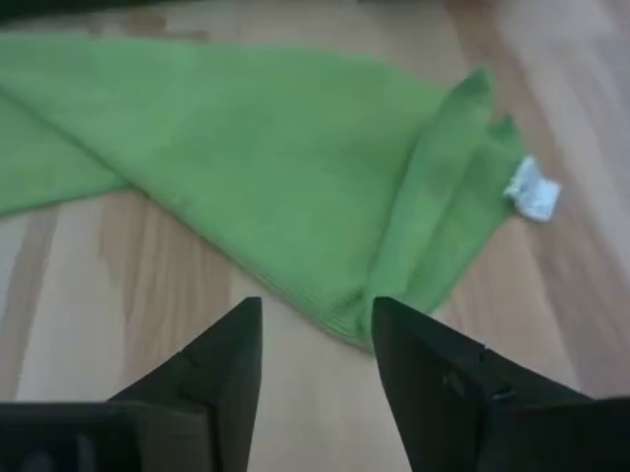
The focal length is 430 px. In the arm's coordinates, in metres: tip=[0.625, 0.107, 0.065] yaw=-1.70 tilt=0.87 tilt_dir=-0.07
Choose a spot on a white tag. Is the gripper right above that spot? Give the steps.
White tag: pixel (532, 192)
Going straight down, the gripper lands at: (316, 371)
Offset right in the image ≈ 0.107 m
Offset up in the image ≈ 0.080 m
Image right, in the arm's axes = (cos(yaw), sin(yaw)) = (cos(-1.70), sin(-1.70)) = (-0.129, -0.992)
Image up, in the arm's axes = (-sin(yaw), cos(yaw)) = (0.992, -0.129)
Move = offset right × image right + offset up × image up = 0.107 × (-0.129, -0.992) + 0.080 × (0.992, -0.129) = (0.066, -0.116) m
Target = tip + move = (0.625, 0.107) + (0.066, -0.116) = (0.691, -0.009) m
Length of the move = √(0.066² + (-0.116)²) = 0.133 m
Lined up (within 0.02 m)? 0.133 ≥ 0.02, so no
